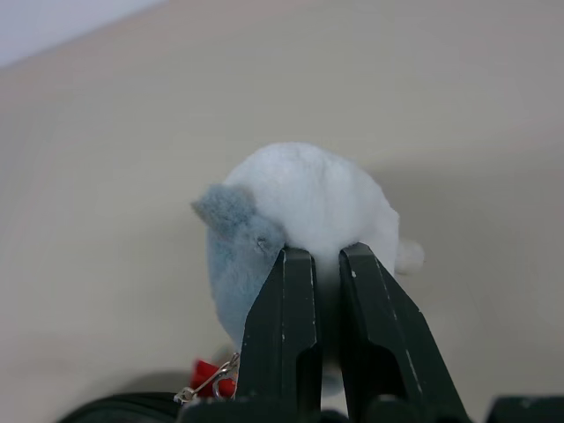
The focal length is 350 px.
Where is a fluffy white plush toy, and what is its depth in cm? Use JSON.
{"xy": [298, 196], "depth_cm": 9.4}
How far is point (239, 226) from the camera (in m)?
0.097
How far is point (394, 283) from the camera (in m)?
0.074
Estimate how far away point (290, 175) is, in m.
0.096
